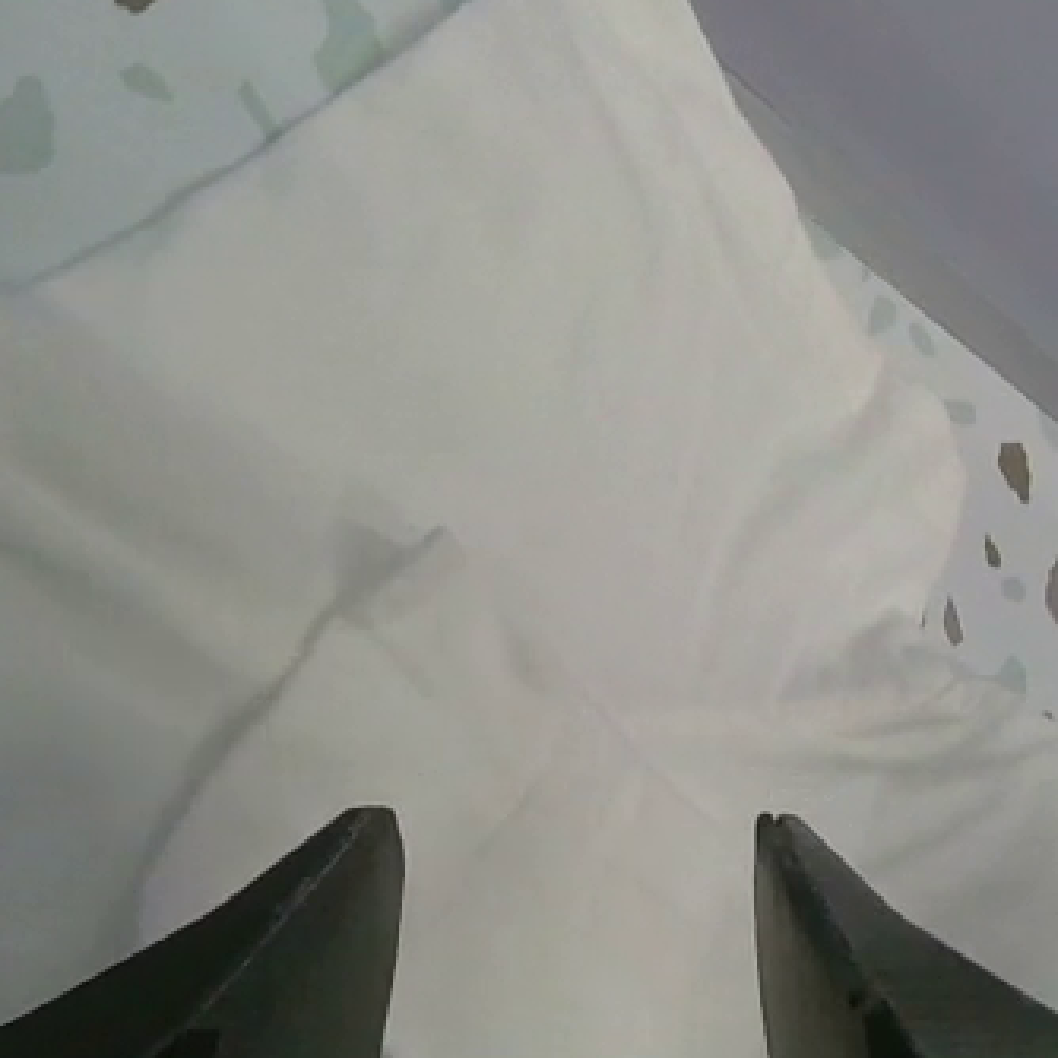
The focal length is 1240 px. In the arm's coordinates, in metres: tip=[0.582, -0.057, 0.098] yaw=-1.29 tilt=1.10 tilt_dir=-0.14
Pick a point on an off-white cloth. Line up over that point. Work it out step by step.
Off-white cloth: at (74, 609)
Going straight down, the gripper lands at: (287, 815)
Offset right in the picture ~ -0.035 m
Offset up in the picture ~ 0.032 m
Picture right, in the arm's axes = (cos(yaw), sin(yaw)) = (cos(-1.29), sin(-1.29)) = (0.277, -0.961)
Picture up, in the arm's axes = (-sin(yaw), cos(yaw)) = (0.961, 0.277)
Move = offset right * picture right + offset up * picture up = -0.035 * (0.277, -0.961) + 0.032 * (0.961, 0.277) = (0.021, 0.042) m
New position = tip + move = (0.582, -0.057) + (0.021, 0.042) = (0.603, -0.015) m
Length of the move = sqrt(0.021**2 + 0.042**2) = 0.047 m
Lined up to begin with (within 0.02 m)? 0.047 >= 0.02, so no
